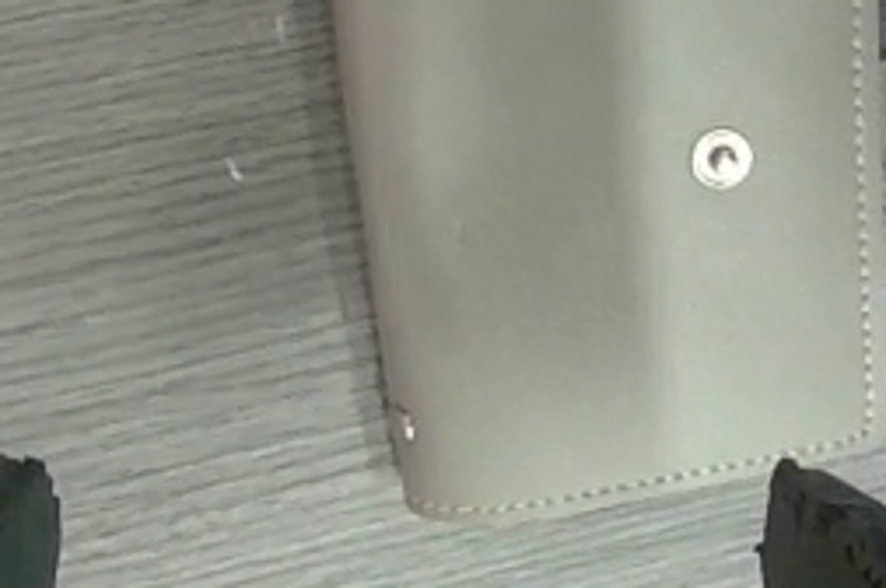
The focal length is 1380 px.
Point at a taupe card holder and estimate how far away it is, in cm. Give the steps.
Position in the image: (611, 5)
Endpoints: (359, 186), (876, 114)
Span in the image = sqrt((876 - 359)**2 + (186 - 114)**2) = 522 px
Physical span ~ 8.0 cm
Depth = focal length * physical span / span in the image = 1380 * 8.0 / 522 = 21.1 cm
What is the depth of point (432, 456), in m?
0.22
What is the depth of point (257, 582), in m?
0.24
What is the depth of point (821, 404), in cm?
22.5
